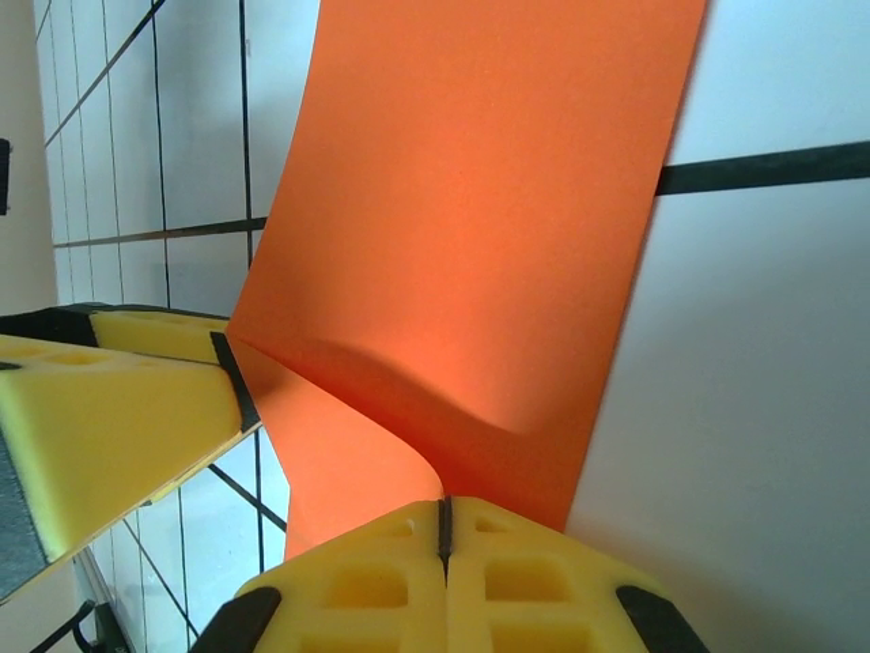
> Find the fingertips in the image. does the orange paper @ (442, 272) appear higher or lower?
higher
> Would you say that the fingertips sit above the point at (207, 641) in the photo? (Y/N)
Y
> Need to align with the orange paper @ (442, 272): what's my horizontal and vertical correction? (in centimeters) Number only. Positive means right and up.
[-0.1, +3.5]
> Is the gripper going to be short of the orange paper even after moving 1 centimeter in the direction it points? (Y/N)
Y
